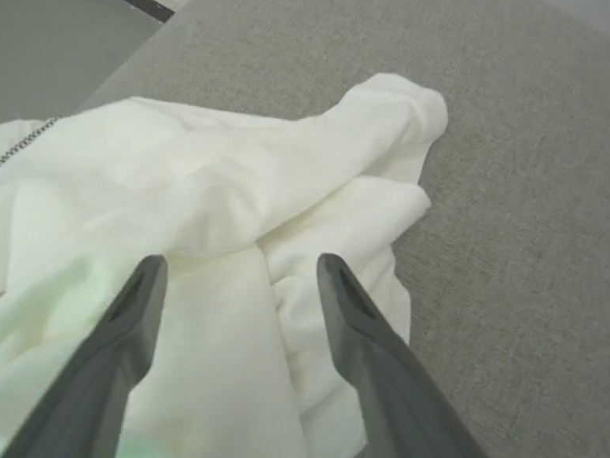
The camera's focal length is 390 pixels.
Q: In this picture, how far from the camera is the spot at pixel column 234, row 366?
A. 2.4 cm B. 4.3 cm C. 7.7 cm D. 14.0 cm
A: D. 14.0 cm
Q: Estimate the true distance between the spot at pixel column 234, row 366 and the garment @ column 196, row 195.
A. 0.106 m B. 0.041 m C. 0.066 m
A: C. 0.066 m
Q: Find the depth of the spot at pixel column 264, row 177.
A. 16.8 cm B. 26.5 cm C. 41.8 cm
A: A. 16.8 cm
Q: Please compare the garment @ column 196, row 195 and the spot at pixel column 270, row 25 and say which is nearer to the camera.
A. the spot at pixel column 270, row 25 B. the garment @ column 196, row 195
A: B. the garment @ column 196, row 195
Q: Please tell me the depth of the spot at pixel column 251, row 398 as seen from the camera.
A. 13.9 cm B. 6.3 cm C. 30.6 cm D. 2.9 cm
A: A. 13.9 cm
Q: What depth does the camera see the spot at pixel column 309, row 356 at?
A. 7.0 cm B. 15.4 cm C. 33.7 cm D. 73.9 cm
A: B. 15.4 cm
